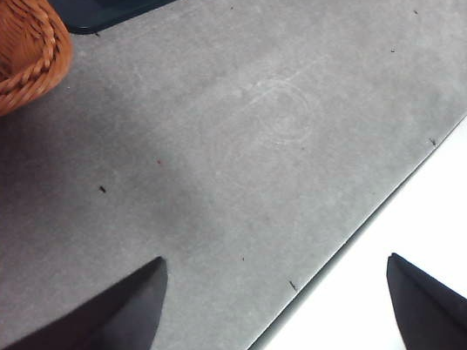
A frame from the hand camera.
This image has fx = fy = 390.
What left/right and up/down correction puts the basket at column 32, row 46 dead ahead of the jaws? Use cm.

left by 15, up by 6

